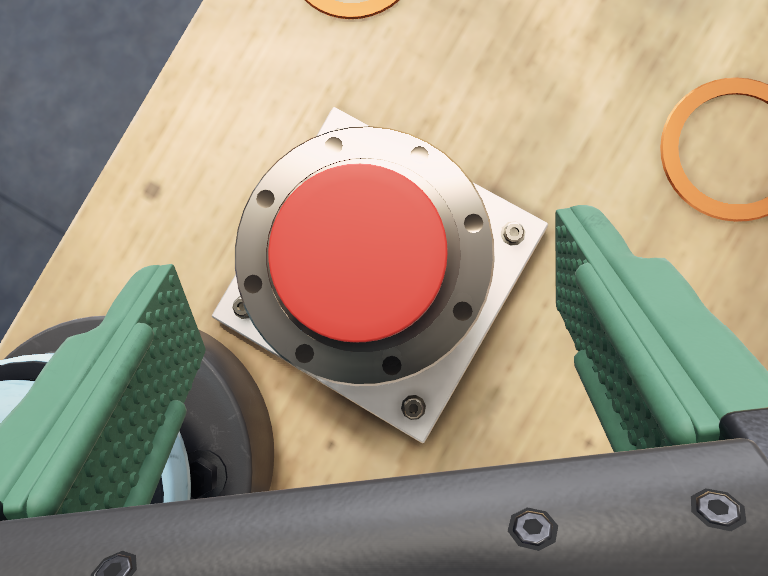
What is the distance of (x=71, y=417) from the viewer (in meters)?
0.101

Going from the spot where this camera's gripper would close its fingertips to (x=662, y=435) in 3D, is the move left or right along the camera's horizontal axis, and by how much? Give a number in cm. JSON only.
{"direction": "right", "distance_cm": 4.7}

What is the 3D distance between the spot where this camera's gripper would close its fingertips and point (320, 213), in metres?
0.098

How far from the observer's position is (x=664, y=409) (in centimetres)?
8.4

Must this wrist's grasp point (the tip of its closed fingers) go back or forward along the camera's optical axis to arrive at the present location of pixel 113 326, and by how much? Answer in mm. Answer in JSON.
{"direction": "back", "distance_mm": 29}

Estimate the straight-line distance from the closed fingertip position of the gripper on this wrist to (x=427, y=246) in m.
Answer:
0.091

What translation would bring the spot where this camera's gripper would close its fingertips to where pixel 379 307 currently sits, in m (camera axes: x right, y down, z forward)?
(0.002, 0.009, 0.087)

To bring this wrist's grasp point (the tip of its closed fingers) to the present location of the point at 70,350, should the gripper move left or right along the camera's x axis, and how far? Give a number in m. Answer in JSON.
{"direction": "left", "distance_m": 0.059}

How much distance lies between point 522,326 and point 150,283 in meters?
0.238

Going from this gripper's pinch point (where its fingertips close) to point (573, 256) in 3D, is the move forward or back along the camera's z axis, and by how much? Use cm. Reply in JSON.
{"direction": "back", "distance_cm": 2.2}

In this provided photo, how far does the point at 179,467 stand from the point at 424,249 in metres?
0.141

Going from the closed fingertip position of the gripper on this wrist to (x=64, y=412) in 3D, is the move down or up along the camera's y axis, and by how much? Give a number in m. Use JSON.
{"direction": "down", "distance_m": 0.023}

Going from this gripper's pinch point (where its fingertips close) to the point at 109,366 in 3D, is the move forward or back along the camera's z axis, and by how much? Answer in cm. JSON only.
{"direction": "back", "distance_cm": 4.0}

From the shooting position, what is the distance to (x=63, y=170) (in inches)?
51.93

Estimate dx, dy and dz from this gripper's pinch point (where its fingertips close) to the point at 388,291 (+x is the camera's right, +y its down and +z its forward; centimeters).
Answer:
(0.6, 0.2, 8.7)

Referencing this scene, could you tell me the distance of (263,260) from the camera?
0.853ft

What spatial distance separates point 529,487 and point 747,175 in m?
0.340

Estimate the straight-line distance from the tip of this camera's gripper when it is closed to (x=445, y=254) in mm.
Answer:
92

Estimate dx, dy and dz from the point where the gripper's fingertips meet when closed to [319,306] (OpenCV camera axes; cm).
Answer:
(-2.2, 0.9, 8.8)

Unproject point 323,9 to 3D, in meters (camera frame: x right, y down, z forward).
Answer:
(-0.036, -0.167, 0.355)
